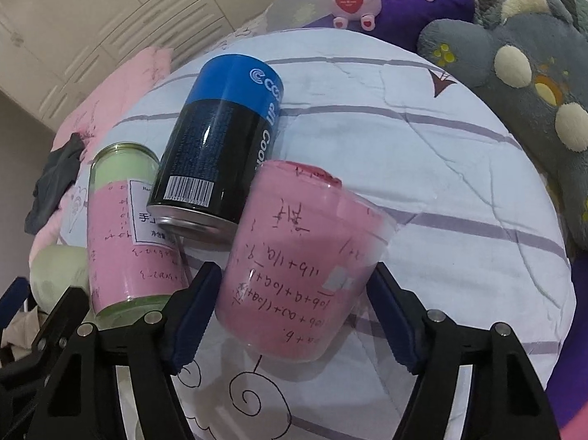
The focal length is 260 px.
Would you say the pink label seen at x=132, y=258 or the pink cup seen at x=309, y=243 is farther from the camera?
The pink label is more distant.

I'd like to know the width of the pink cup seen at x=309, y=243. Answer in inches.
About 2.2 inches.

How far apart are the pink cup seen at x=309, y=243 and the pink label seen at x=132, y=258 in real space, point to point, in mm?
About 96 millimetres.

